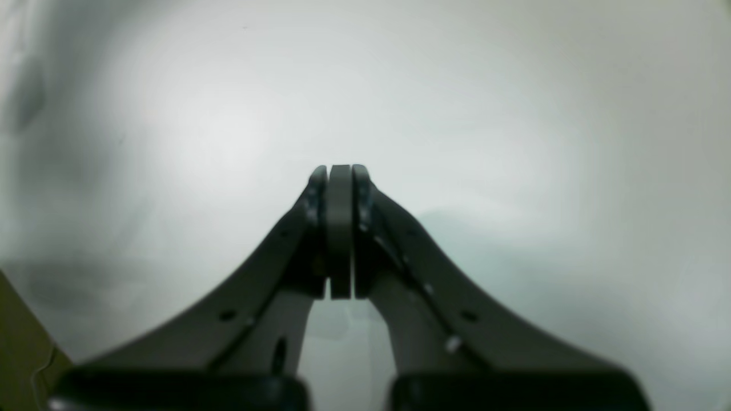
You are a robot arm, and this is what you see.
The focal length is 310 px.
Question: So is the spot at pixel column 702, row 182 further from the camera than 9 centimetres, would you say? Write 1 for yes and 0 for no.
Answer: 1

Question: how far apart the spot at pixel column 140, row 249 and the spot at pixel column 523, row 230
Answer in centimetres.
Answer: Best guess: 18.3 centimetres.

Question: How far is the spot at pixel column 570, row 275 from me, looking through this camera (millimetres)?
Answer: Around 120 millimetres.

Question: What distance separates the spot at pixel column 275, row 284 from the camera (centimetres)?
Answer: The spot at pixel column 275, row 284 sits about 6.5 centimetres away.

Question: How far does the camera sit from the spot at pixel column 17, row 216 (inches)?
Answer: It's roughly 7.0 inches from the lens.

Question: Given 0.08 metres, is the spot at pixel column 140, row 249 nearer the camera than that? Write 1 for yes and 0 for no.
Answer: 0

